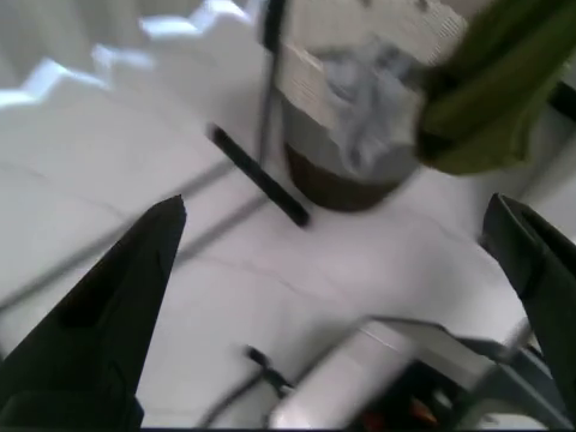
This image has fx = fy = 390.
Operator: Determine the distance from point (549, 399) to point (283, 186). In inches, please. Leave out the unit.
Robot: 31.7
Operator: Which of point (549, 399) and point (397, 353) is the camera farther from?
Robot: point (397, 353)
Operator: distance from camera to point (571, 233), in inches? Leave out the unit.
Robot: 34.1
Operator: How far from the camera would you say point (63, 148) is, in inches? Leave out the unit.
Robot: 42.2
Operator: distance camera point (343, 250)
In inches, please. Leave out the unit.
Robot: 40.9
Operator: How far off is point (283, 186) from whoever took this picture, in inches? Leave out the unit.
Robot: 43.3
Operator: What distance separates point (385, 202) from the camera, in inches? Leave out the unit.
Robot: 44.5
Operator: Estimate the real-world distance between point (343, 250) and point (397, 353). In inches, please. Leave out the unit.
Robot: 15.9
